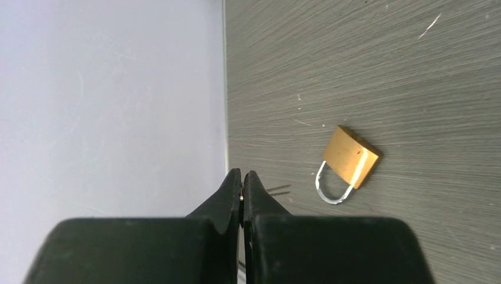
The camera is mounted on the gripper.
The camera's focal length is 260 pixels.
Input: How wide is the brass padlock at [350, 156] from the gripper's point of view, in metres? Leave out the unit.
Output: 0.06
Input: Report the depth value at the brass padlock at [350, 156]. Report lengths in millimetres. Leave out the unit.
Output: 302
